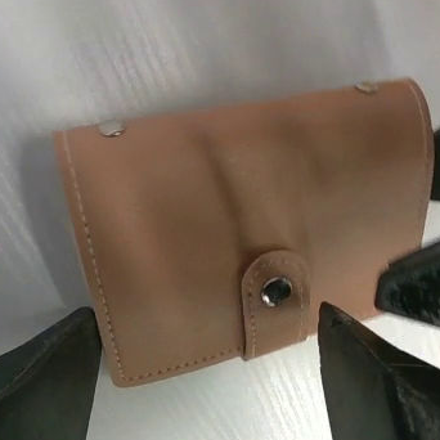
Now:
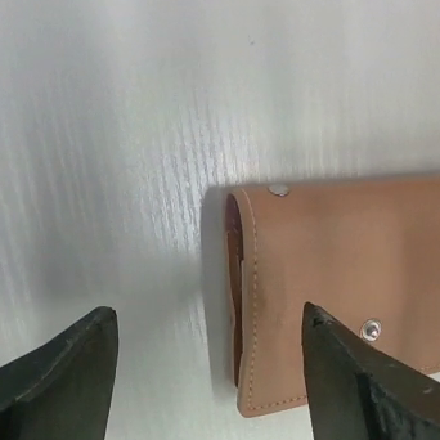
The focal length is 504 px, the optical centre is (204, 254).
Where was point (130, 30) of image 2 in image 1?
out of view
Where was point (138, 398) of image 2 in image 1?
hidden
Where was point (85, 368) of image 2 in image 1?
on the gripper
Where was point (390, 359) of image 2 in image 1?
on the gripper
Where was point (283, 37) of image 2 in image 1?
out of view
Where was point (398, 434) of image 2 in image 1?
on the gripper
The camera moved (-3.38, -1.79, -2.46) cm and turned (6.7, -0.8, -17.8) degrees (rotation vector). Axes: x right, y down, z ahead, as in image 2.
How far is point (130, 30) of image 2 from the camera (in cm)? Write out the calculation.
Same point in image 1: out of view, so can't triangulate
Depth ~ 14.6 cm
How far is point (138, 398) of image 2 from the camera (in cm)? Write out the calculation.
Same point in image 1: hidden, so can't triangulate
Depth ~ 16.7 cm
